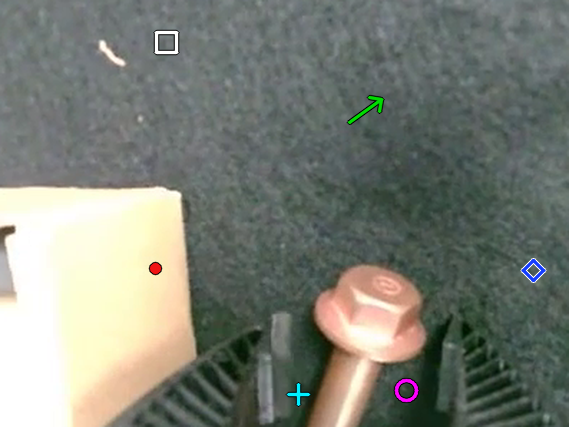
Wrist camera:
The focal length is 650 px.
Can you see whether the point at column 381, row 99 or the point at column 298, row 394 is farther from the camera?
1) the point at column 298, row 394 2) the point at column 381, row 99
1
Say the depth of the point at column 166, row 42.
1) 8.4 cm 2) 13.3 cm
2
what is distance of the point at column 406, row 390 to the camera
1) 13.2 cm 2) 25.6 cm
1
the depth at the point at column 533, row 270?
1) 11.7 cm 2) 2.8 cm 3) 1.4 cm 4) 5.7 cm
1
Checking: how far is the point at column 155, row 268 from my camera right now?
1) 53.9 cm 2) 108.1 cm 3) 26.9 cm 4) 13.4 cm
4
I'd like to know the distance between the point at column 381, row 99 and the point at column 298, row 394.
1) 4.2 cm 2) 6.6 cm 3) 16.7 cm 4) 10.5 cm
2
